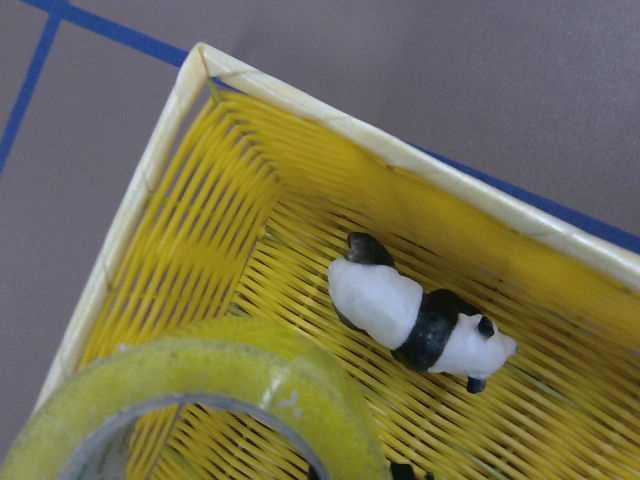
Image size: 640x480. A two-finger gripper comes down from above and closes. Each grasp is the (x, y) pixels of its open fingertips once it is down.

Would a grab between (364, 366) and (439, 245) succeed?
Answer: Yes

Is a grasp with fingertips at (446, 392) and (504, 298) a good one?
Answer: Yes

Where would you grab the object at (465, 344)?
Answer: [[374, 364], [448, 257]]

